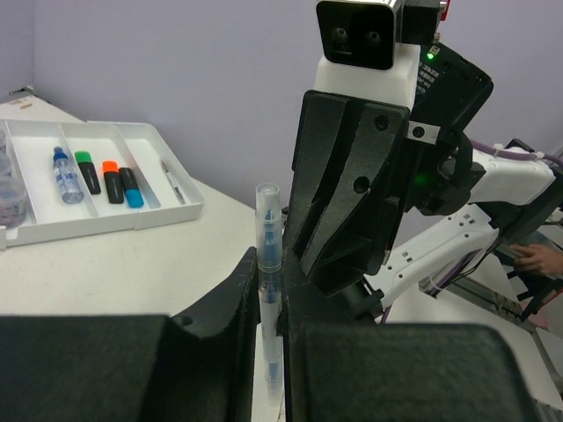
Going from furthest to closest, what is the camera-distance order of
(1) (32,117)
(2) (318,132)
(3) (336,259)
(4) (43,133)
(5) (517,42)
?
(1) (32,117) → (4) (43,133) → (5) (517,42) → (3) (336,259) → (2) (318,132)

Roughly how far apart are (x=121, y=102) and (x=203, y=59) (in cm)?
22.7

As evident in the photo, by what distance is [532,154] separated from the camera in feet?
1.430

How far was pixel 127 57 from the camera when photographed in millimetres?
699

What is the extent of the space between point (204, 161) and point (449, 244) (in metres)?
0.545

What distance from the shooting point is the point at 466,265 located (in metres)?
0.744

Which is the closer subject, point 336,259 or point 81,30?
point 336,259

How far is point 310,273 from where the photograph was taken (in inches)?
6.66

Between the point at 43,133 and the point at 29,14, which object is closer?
the point at 43,133

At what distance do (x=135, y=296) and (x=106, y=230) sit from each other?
129 millimetres

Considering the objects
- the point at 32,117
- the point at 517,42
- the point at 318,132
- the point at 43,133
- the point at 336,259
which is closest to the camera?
the point at 318,132

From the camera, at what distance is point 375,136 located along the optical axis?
0.170 metres

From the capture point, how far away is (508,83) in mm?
578

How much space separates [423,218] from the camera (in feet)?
2.456

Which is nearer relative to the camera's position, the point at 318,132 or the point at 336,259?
the point at 318,132

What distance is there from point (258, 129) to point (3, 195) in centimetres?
44.3

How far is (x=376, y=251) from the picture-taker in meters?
0.205

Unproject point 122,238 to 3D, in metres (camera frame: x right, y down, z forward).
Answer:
(-0.268, 0.041, 0.556)

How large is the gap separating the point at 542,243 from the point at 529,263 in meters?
0.095

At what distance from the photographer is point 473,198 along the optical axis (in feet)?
1.222

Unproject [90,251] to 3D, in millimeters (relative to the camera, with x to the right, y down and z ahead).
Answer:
(-297, 56, 514)

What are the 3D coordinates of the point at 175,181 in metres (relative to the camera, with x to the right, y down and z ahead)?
(-0.233, -0.067, 0.717)

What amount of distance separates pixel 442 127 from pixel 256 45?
1.637ft
